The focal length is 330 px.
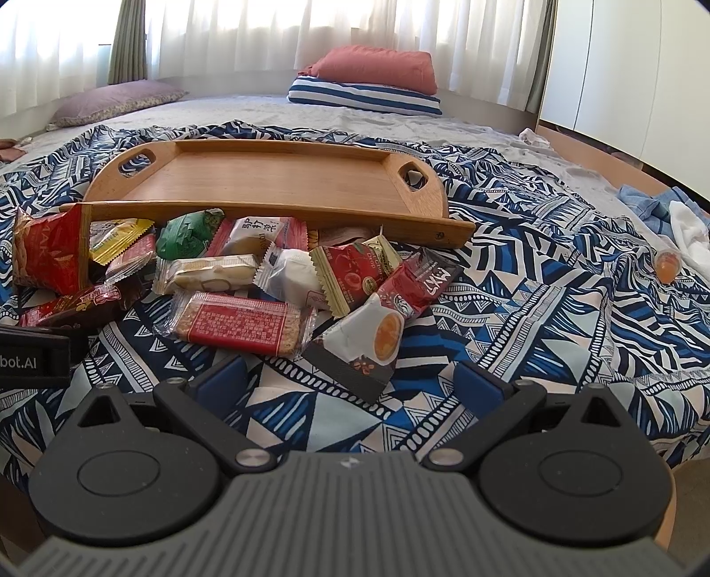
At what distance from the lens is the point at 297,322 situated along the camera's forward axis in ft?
0.546

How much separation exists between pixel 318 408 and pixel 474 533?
9.5cm

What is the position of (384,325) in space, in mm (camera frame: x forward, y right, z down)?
(150, 15, 19)

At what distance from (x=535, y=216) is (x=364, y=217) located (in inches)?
9.65

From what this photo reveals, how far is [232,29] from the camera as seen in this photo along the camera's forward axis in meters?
1.245

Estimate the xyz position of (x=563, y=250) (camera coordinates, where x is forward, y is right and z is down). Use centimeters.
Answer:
(28.3, 21.3, -3.3)

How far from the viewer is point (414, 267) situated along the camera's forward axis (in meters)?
0.209

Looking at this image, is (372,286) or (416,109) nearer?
(372,286)

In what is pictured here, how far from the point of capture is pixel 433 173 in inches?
12.97

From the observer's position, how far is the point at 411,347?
0.162 m

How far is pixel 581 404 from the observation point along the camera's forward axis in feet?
0.216

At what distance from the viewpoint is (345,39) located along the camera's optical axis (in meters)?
1.325

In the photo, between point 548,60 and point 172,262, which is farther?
point 548,60

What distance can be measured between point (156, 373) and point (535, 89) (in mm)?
1955

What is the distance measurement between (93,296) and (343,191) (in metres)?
0.254

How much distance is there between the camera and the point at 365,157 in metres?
0.448

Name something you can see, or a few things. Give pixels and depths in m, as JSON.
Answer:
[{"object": "wooden tray", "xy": [275, 178], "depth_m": 0.344}]

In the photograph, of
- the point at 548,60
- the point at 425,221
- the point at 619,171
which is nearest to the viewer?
the point at 425,221
